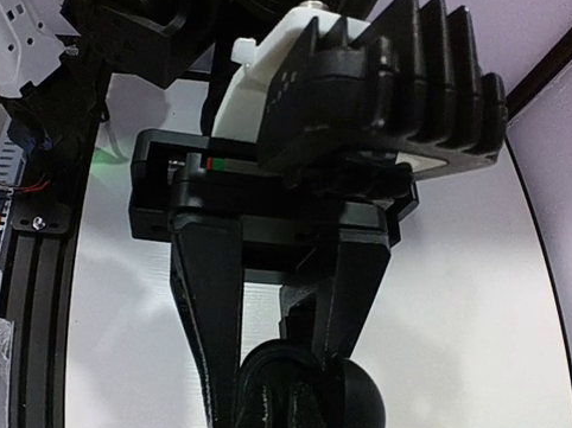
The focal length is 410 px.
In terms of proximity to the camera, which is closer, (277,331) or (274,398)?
(274,398)

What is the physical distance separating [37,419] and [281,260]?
13.31 inches

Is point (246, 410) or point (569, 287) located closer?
point (246, 410)

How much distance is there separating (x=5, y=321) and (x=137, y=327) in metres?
0.142

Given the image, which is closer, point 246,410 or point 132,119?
point 246,410

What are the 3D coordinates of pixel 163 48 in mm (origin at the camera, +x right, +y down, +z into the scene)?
(-56, -76, 170)

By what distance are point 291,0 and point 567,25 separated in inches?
26.60

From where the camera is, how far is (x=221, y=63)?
0.563ft

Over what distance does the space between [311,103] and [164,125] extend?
1.580 ft

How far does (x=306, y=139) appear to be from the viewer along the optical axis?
0.218 feet

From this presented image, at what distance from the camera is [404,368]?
44.9 cm

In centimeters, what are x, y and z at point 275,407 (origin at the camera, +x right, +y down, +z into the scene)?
(-0.2, 4.3, 8.4)

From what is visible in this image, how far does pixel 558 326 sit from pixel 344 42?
27.32 inches

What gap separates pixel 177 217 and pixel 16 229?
0.370 meters

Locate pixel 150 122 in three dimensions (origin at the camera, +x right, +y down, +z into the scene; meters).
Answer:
(-0.176, -0.117, 0.497)

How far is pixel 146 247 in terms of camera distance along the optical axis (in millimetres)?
424

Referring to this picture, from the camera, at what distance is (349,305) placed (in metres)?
0.121

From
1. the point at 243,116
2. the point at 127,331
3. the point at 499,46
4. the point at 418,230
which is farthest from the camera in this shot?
the point at 499,46

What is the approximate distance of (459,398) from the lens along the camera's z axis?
1.477ft

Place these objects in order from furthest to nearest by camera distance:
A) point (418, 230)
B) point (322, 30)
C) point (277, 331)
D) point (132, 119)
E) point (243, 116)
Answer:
1. point (418, 230)
2. point (132, 119)
3. point (277, 331)
4. point (243, 116)
5. point (322, 30)

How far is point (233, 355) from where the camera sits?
0.358 feet

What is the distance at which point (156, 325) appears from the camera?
0.391 meters

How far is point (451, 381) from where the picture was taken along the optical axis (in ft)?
1.502
